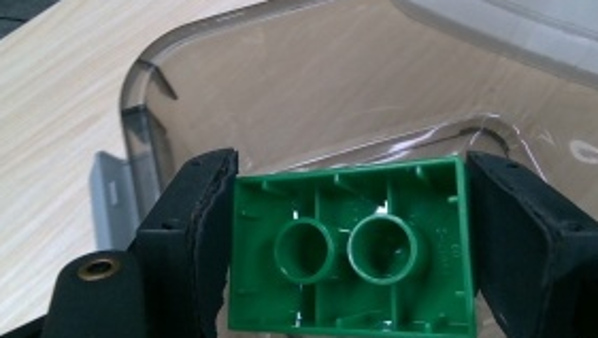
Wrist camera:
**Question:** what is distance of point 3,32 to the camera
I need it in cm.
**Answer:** 118

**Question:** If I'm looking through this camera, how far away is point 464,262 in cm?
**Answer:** 8

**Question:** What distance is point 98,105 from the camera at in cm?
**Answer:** 34

